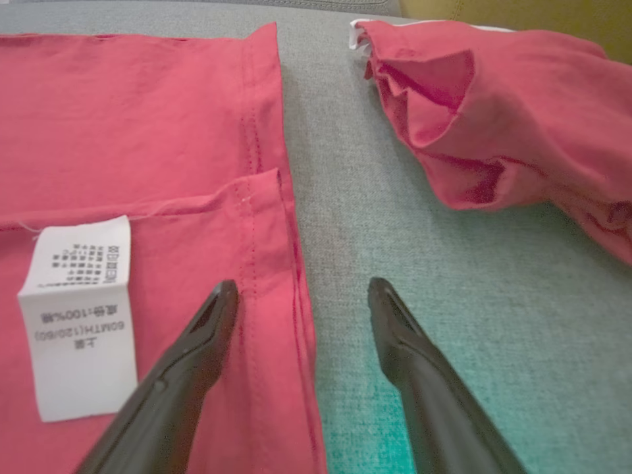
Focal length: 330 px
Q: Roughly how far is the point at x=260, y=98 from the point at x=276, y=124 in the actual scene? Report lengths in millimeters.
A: The straight-line distance between the point at x=260, y=98 and the point at x=276, y=124 is 20 mm.
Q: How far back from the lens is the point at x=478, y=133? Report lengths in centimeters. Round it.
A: The distance between the lens and the point at x=478, y=133 is 11 cm.
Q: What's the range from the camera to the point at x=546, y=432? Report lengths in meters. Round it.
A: The camera is separated from the point at x=546, y=432 by 0.10 m.
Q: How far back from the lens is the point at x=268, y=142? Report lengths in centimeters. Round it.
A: The distance between the lens and the point at x=268, y=142 is 14 cm.
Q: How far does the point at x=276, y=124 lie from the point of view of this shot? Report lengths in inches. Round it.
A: Along the camera's viewing axis, the point at x=276, y=124 is 6 in out.
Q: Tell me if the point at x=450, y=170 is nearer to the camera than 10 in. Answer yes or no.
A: Yes.
